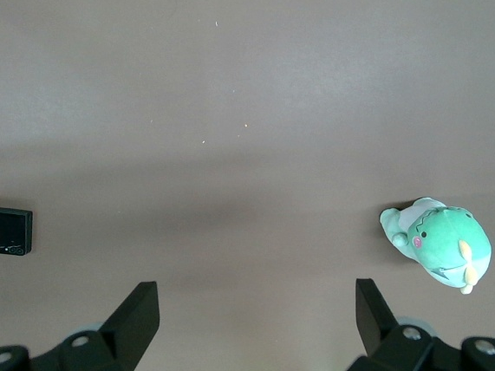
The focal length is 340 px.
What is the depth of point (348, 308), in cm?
64.3
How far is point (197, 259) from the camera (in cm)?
62.6
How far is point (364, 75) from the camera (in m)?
0.58
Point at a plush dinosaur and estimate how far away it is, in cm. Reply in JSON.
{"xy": [439, 236], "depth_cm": 44.5}
